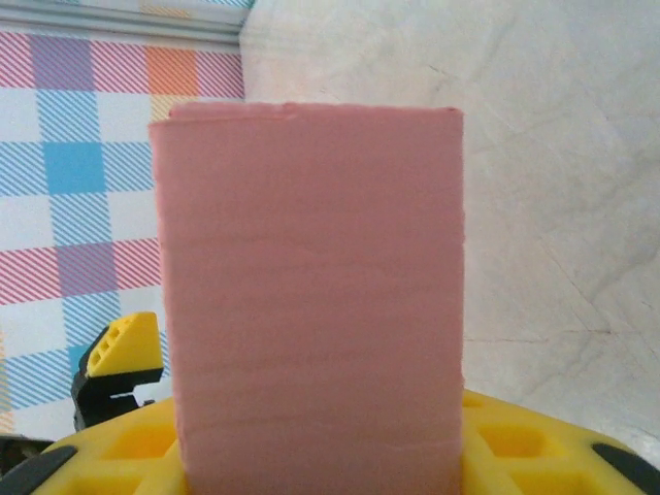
Point (527, 60) appears at a camera distance of 22.0cm.
The depth of point (131, 105) is 72.2cm.
As the crow flies, point (640, 289) to point (131, 105) is 78.0cm.
Checking point (574, 272) against point (469, 132), the one with less depth is point (574, 272).
The straight-line distance between point (469, 132) and point (574, 272) is 11.0cm.
Point (640, 289) appears at a camera distance of 18.1cm.
